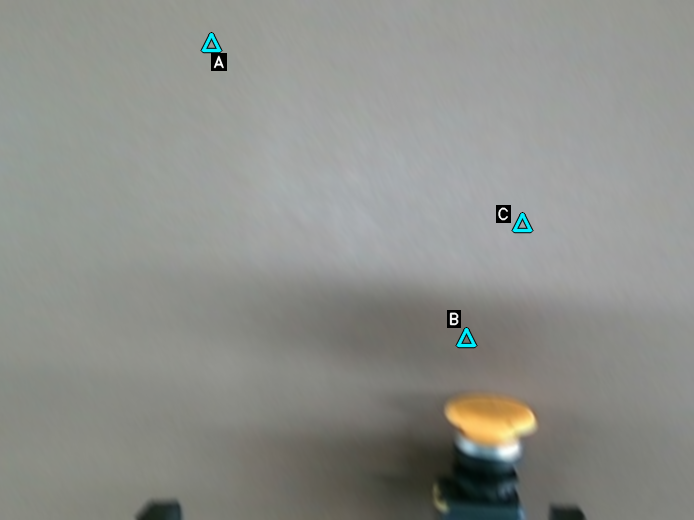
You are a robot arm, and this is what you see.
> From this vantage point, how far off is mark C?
Maybe 27.9 centimetres.
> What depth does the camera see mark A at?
Approximately 29.4 centimetres.
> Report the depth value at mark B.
It's roughly 28.3 centimetres from the lens.
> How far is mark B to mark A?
~17.6 centimetres
